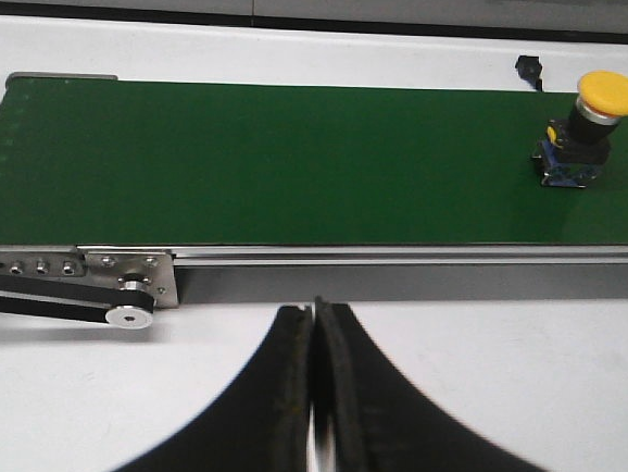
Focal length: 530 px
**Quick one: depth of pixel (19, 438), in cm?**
Estimated at 31 cm.

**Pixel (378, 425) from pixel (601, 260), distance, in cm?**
Somewhere around 34 cm.

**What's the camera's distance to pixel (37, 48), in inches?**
About 20 in from the camera.

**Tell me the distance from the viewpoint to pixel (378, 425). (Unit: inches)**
The camera is 3 in from pixel (378, 425).

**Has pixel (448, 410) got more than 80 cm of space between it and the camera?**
no

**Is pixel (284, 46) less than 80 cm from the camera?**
yes

